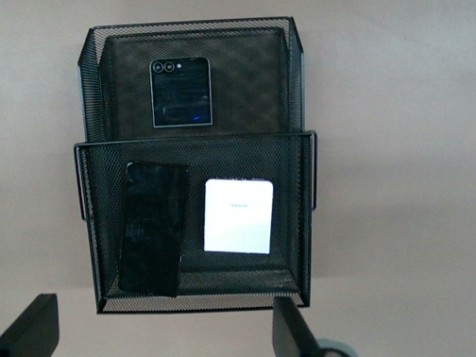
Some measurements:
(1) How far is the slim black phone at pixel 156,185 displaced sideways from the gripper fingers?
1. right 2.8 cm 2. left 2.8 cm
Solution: 2
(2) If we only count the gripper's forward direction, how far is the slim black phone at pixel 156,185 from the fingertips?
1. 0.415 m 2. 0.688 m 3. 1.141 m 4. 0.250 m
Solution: 4
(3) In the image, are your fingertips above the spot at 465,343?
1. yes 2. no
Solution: 1
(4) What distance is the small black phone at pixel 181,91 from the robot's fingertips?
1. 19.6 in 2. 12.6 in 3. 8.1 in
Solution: 2
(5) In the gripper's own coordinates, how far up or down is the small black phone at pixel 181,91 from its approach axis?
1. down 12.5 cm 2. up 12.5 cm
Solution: 2
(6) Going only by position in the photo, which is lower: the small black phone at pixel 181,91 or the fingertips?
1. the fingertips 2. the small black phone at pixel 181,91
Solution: 1
